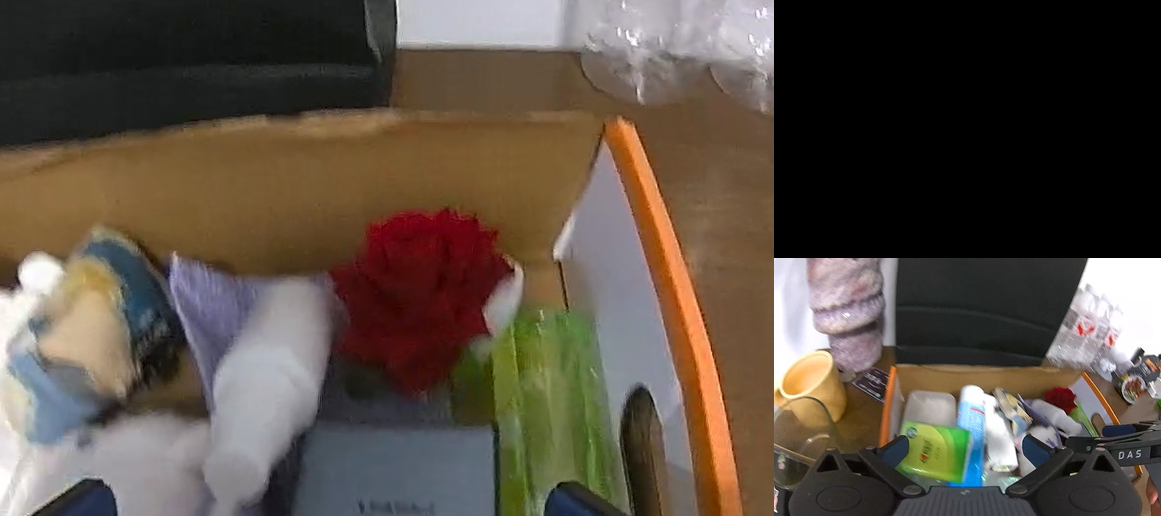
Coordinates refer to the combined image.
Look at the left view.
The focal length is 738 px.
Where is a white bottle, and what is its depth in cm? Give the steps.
Location: (267, 387)
Endpoints: (212, 390), (314, 416)
Apparent size = √((314 - 212)² + (416 - 390)²) = 105 px
True size ≈ 2.6 cm
Depth = focal length · true size / apparent size = 738 · 2.6 / 105 = 18.3 cm
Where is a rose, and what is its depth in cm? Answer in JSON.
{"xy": [421, 302], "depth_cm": 20.5}
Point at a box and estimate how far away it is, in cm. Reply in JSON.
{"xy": [676, 315], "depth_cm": 16.4}
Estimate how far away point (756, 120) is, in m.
0.297
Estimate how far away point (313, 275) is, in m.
0.266
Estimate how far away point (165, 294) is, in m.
0.234
